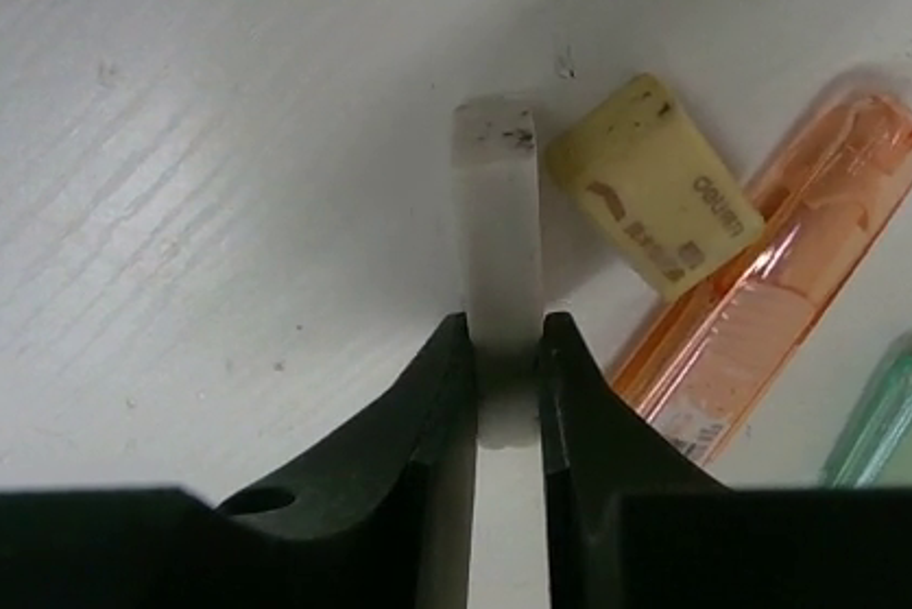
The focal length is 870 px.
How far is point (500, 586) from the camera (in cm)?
19.8
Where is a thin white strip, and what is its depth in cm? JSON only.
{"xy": [498, 175], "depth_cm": 12.0}
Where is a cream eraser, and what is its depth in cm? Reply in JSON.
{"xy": [660, 186], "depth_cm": 13.6}
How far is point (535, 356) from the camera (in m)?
0.14
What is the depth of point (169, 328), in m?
0.14
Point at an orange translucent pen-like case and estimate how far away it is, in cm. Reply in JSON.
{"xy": [804, 239], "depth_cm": 14.9}
